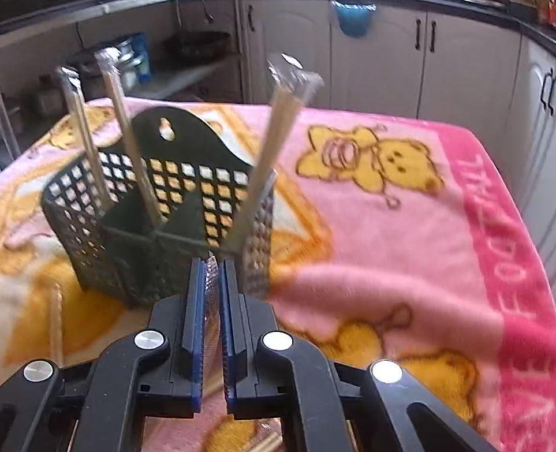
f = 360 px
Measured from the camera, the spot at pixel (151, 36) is 142.4 cm away.
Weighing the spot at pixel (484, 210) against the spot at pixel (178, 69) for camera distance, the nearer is the spot at pixel (484, 210).
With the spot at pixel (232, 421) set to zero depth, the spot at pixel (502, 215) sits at 15.8 cm.
